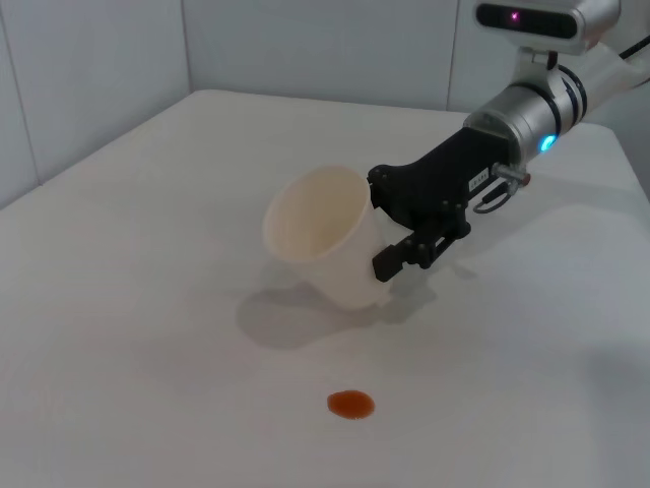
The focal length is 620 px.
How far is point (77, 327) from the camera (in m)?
0.419
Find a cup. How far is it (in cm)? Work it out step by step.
Location: (315, 234)
Edges: (304, 175), (346, 308)
Apparent span = √((346 - 304)² + (308 - 175)²) = 139 px
Real span ≈ 9.7 cm
Distance from the camera = focal length × real span / apparent span = 620 × 9.7 / 139 = 43.3 cm
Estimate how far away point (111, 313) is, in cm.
43.5
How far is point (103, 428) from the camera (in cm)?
34.0
